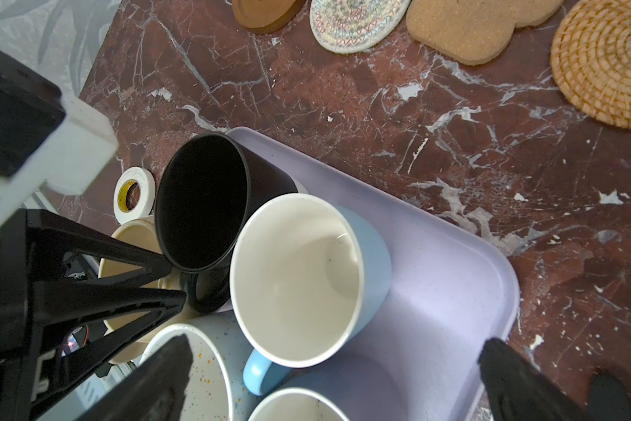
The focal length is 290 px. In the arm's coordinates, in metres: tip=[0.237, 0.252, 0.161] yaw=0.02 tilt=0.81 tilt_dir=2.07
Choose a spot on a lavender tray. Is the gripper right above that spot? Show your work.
Lavender tray: at (452, 301)
Going straight down, the gripper lands at: (412, 295)
Gap right in the picture ~ 0.029 m
Gap up in the picture ~ -0.003 m
Picture right, in the arm's axes = (cos(yaw), sin(yaw)) = (cos(0.02), sin(0.02)) = (1.000, 0.020)
Picture up, in the arm's axes = (-sin(yaw), cos(yaw)) = (-0.020, 1.000)
Move = gap right * picture right + gap up * picture up = 0.029 * (1.000, 0.020) + (-0.003) * (-0.020, 1.000) = (0.029, -0.002) m
New position = tip + move = (0.237, 0.252) + (0.029, -0.002) = (0.266, 0.250) m
Distance to move = sqrt(0.029**2 + (-0.002)**2) = 0.029 m
Lined up (within 0.02 m)? 0.029 >= 0.02, so no
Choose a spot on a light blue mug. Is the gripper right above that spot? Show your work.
Light blue mug: at (311, 258)
Going straight down, the gripper lands at: (412, 295)
Gap right in the picture ~ -0.064 m
Gap up in the picture ~ 0.026 m
Picture right, in the arm's axes = (cos(yaw), sin(yaw)) = (cos(0.02), sin(0.02)) = (1.000, 0.020)
Picture up, in the arm's axes = (-sin(yaw), cos(yaw)) = (-0.020, 1.000)
Move = gap right * picture right + gap up * picture up = -0.064 * (1.000, 0.020) + 0.026 * (-0.020, 1.000) = (-0.065, 0.025) m
New position = tip + move = (0.237, 0.252) + (-0.065, 0.025) = (0.172, 0.277) m
Distance to move = sqrt((-0.065)**2 + 0.025**2) = 0.070 m
Lined up (within 0.02 m)? 0.070 >= 0.02, so no
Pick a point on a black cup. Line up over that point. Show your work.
Black cup: at (219, 180)
Going straight down, the gripper lands at: (412, 295)
Gap right in the picture ~ -0.140 m
Gap up in the picture ~ 0.086 m
Picture right, in the arm's axes = (cos(yaw), sin(yaw)) = (cos(0.02), sin(0.02)) = (1.000, 0.020)
Picture up, in the arm's axes = (-sin(yaw), cos(yaw)) = (-0.020, 1.000)
Move = gap right * picture right + gap up * picture up = -0.140 * (1.000, 0.020) + 0.086 * (-0.020, 1.000) = (-0.142, 0.083) m
New position = tip + move = (0.237, 0.252) + (-0.142, 0.083) = (0.095, 0.335) m
Distance to move = sqrt((-0.142)**2 + 0.083**2) = 0.164 m
Lined up before the move (within 0.02 m)? 0.164 >= 0.02, so no
